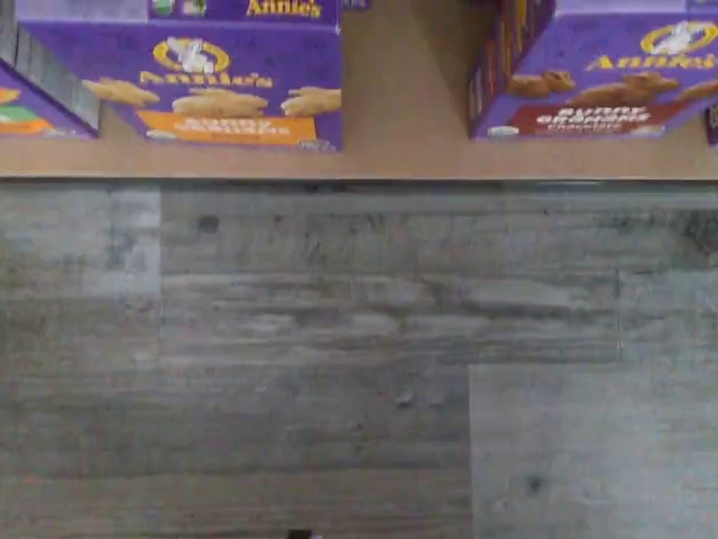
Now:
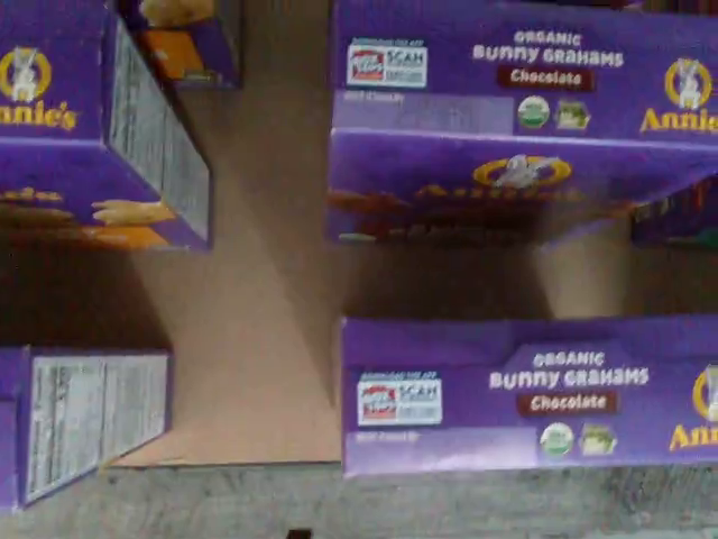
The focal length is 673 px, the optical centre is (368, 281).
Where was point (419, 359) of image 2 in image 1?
out of view
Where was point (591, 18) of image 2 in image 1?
out of view
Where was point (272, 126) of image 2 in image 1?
out of view
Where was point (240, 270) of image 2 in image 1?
[393, 24]
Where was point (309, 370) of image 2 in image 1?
[449, 106]
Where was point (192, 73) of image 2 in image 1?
out of view
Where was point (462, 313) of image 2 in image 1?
hidden
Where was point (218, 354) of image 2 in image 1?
[376, 91]
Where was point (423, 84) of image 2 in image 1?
out of view
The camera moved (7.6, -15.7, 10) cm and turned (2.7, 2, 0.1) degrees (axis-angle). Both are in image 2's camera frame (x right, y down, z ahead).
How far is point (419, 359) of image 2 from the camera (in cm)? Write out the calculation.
Same point in image 1: out of view, so can't triangulate
Depth ≈ 20.2 cm
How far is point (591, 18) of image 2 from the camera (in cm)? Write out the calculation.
Same point in image 1: out of view, so can't triangulate
Depth ≈ 22.0 cm
